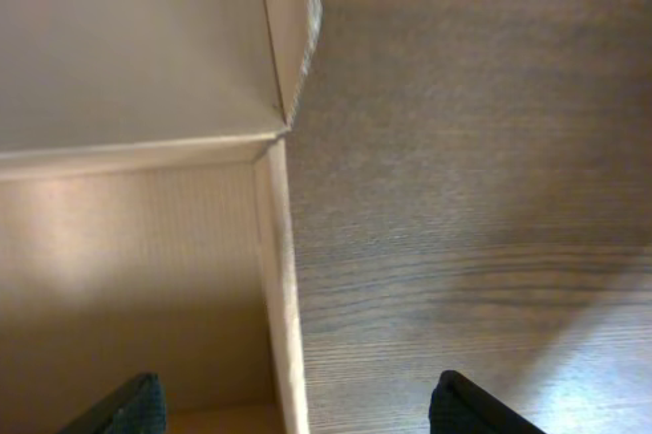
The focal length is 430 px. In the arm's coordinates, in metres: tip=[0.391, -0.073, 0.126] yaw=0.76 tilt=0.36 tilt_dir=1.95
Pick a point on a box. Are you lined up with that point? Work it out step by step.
Box: pixel (86, 267)
Where the gripper would land: (286, 339)
Error right in the picture ≈ -0.091 m
Error up in the picture ≈ 0.004 m
Picture right, in the arm's axes = (cos(yaw), sin(yaw)) = (cos(0.76), sin(0.76)) = (0.725, 0.689)
Picture up, in the arm's axes = (-sin(yaw), cos(yaw)) = (-0.689, 0.725)
Move = error right * picture right + error up * picture up = -0.091 * (0.725, 0.689) + 0.004 * (-0.689, 0.725) = (-0.069, -0.060) m
Target = tip + move = (0.391, -0.073) + (-0.069, -0.060) = (0.322, -0.133) m
Length of the move = sqrt((-0.069)^2 + (-0.060)^2) = 0.091 m
Lined up (within 0.02 m)? 0.091 >= 0.02, so no
